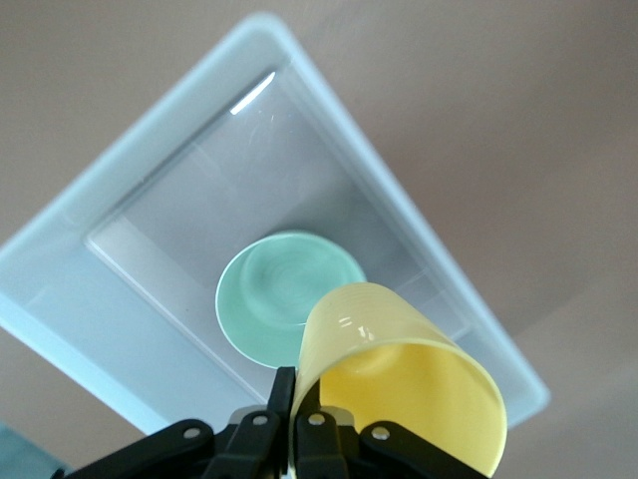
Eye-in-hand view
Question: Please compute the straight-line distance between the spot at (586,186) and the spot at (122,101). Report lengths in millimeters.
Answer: 394

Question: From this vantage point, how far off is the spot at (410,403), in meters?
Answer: 0.192

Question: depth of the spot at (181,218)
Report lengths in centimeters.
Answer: 33.0

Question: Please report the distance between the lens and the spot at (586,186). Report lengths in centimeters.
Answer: 33.6

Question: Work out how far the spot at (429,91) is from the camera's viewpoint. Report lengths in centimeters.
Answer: 30.5

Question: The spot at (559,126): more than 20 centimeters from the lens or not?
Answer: yep

